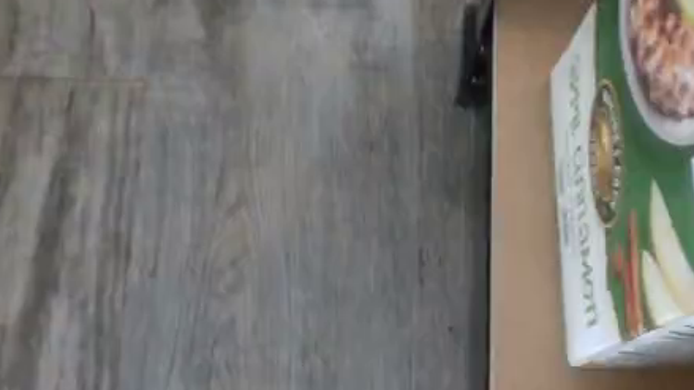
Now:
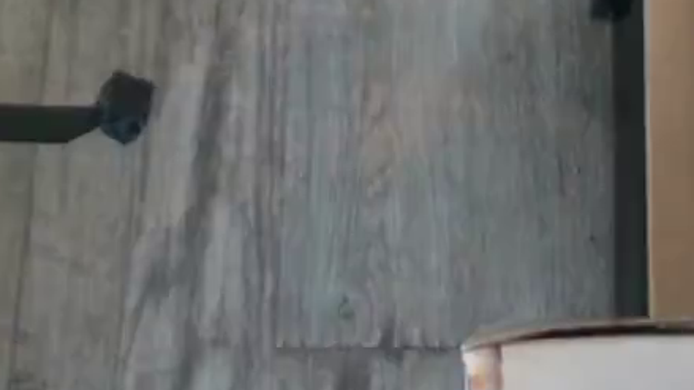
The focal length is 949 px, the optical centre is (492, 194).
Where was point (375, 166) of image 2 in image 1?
[228, 258]
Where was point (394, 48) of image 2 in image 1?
[253, 137]
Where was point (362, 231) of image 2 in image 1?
[211, 326]
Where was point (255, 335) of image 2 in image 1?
out of view
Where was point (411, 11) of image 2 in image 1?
[273, 100]
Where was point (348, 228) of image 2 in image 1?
[196, 323]
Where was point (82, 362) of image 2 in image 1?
out of view
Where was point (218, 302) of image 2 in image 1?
out of view
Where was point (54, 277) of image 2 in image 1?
out of view
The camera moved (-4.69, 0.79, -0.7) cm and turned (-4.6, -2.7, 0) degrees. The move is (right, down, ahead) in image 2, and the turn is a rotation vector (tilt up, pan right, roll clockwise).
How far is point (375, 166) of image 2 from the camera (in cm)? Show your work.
Match in image 1: (228, 258)
Lens distortion: small
Without the rotation = (228, 258) rotated by (4.6, 2.7, 0) degrees = (276, 181)
Shift in x = 276 - 375 = -99 px
Pixels from centre = 276 - 492 = -216 px
Depth = (focal length × move right - pixels from centre × move ahead) / shift = (949 × (-4.69) - (-216) × (-0.7)) / (-99) = (-4450.81 - 151.2) / (-99) = -4602.01 / (-99) = 46.5 cm
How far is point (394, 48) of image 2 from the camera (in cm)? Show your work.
Match in image 1: (253, 137)
Lens distortion: small
Without the rotation = (253, 137) rotated by (4.6, 2.7, 0) degrees = (298, 61)
Shift in x = 298 - 394 = -96 px
Pixels from centre = 298 - 492 = -194 px
Depth = (focal length × move right - pixels from centre × move ahead) / shift = (949 × (-4.69) - (-194) × (-0.7)) / (-96) = (-4450.81 - 135.8) / (-96) = -4586.61 / (-96) = 47.8 cm
